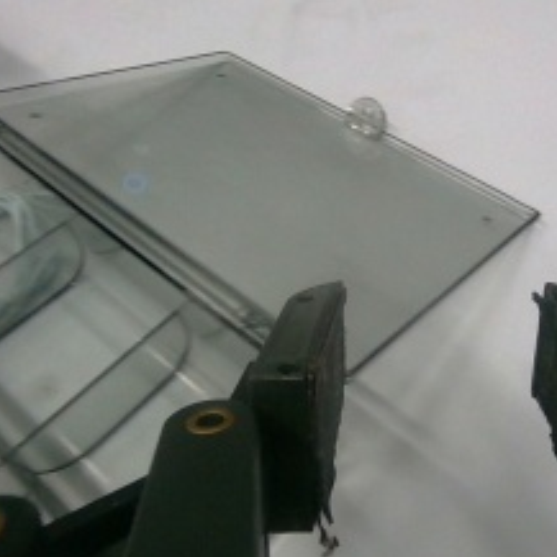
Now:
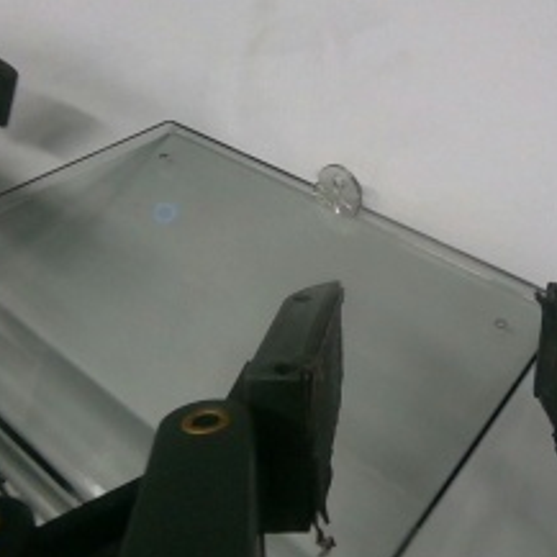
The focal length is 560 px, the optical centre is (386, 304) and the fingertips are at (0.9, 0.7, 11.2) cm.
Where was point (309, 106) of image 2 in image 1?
[346, 56]
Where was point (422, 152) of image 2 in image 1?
[437, 100]
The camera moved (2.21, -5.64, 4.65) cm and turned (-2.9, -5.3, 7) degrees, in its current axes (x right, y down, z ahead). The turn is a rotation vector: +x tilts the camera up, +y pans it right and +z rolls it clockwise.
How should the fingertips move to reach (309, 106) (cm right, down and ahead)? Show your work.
In image 1: (346, 56)
Lens distortion: small
With the camera's turn undone = (346, 56) rotated by (2.9, 5.3, -7) degrees = (365, 26)
Parallax in y = 26 − 106 = -80 px
Pixels from centre = 26 − 304 = -278 px
Depth = (focal length × move down − pixels from centre × move ahead) ÷ parallax = (560 × (-5.64) − (-278) × 4.65) ÷ (-80) = (-3158.4 − (-1292.7)) ÷ (-80) = -1865.7 ÷ (-80) = 23.3 cm
Right of the camera = (x − centre x) × depth ÷ focal length = (309 − 386) × 23.3 ÷ 560 = -3.2 cm
Down from the camera = (y − centre y) × depth ÷ focal length = (106 − 304) × 23.3 ÷ 560 = -8.2 cm
Offset = (right, down, depth) − fingertips = (-3.2, -8.2, 23.3) − (0.9, 0.7, 11.2) = (-4.1, -8.9, 12.1) cm
Is that point where the fingertips would close? no
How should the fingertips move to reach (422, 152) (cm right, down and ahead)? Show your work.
In image 1: (437, 100)
Lens distortion: small
With the camera's turn undone = (437, 100) rotated by (2.9, 5.3, -7) degrees = (463, 57)
Parallax in y = 57 − 152 = -95 px
Pixels from centre = 57 − 304 = -247 px
Depth = (focal length × move down − pixels from centre × move ahead) ÷ parallax = (560 × (-5.64) − (-247) × 4.65) ÷ (-95) = (-3158.4 − (-1148.55)) ÷ (-95) = -2009.85 ÷ (-95) = 21.2 cm
Right of the camera = (x − centre x) × depth ÷ focal length = (422 − 386) × 21.2 ÷ 560 = 1.4 cm
Down from the camera = (y − centre y) × depth ÷ focal length = (152 − 304) × 21.2 ÷ 560 = -5.8 cm
Offset = (right, down, depth) − fingertips = (1.4, -5.8, 21.2) − (0.9, 0.7, 11.2) = (0.5, -6.5, 10.0) cm
Is that point where the fingertips would close? no
